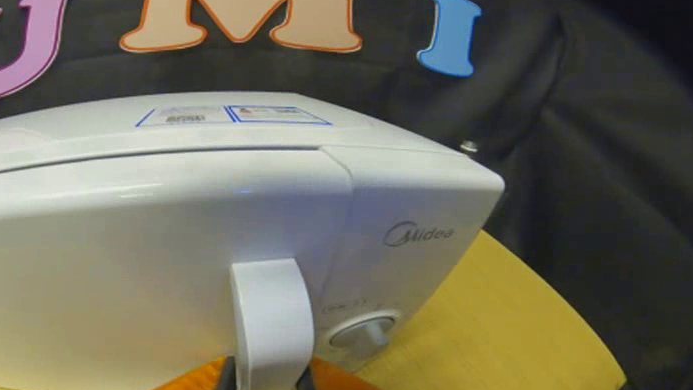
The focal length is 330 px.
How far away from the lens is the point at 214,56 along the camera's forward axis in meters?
0.402

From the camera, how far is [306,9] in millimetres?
420

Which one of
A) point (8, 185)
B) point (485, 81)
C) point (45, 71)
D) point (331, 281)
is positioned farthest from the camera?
point (485, 81)

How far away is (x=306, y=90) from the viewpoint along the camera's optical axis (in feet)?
1.673

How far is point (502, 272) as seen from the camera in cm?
46.1

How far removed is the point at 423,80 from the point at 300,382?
535 millimetres

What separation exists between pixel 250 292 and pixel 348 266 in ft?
0.137

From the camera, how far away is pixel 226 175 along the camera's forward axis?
0.084 metres

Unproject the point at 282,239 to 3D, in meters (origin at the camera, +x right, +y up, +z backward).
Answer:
(-0.020, -0.016, -0.099)

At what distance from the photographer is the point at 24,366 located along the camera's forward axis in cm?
8.5

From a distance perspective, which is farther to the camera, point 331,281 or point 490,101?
point 490,101

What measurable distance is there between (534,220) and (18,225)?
83.6 cm

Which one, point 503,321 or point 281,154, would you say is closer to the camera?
point 281,154

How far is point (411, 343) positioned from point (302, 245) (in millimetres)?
256

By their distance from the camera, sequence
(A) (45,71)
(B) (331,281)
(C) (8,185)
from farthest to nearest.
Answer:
(A) (45,71), (B) (331,281), (C) (8,185)

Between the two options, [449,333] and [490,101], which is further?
[490,101]

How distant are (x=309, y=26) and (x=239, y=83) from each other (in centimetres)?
15.4

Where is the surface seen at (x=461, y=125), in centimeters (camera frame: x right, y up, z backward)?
(21.7, 14.9, -55.5)

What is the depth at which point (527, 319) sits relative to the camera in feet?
1.196

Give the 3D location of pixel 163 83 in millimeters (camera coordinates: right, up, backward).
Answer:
(-249, 199, -386)

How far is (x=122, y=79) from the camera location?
35.1 centimetres

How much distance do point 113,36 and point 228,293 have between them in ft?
1.499

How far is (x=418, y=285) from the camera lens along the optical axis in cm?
14.6
